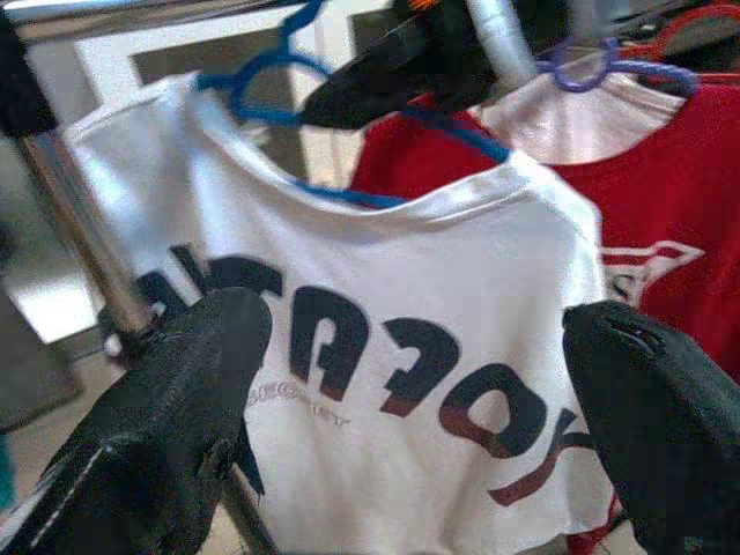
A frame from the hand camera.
Q: Estimate how far from the lens point (245,393) is. Report lengths in metres. Digits only.
A: 0.087
Q: Give the 3D distance separating point (245,393) and point (121,152). Report lengths in metres. Digits only.
A: 0.263
Q: For this image, determine the depth of point (480,353). Report lengths in metres. Digits only.
A: 0.304
